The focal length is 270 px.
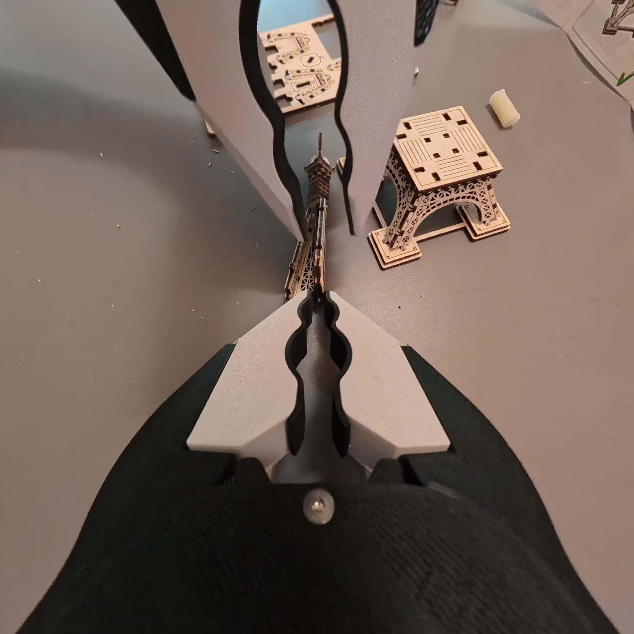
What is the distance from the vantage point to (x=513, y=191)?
6.95 inches

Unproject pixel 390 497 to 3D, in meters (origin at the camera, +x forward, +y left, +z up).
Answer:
(0.050, -0.014, -0.034)

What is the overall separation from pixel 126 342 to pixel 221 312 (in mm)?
55

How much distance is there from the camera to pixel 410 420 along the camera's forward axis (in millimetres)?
69

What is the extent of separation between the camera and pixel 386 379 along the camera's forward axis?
8.1 centimetres

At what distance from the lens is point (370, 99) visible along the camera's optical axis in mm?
85

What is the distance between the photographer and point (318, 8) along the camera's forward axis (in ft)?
0.774

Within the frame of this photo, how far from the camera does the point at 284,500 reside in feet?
0.164

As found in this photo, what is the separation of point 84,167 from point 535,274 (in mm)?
304

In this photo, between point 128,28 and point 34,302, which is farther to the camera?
point 128,28

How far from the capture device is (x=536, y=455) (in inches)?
5.17

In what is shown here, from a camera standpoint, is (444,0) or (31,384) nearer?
(31,384)

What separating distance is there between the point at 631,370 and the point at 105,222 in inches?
12.54

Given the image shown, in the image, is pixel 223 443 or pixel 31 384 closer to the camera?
pixel 223 443

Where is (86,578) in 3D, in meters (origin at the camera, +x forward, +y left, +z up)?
(0.044, 0.038, -0.043)

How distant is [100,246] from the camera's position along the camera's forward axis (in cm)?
17.2

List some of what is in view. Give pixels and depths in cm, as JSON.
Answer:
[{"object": "grey table", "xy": [101, 275], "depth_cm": 16.6}, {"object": "small white cylinder", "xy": [503, 107], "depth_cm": 18.8}, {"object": "thin wooden spire", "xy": [318, 191], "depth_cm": 16.3}]

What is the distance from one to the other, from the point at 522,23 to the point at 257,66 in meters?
0.279
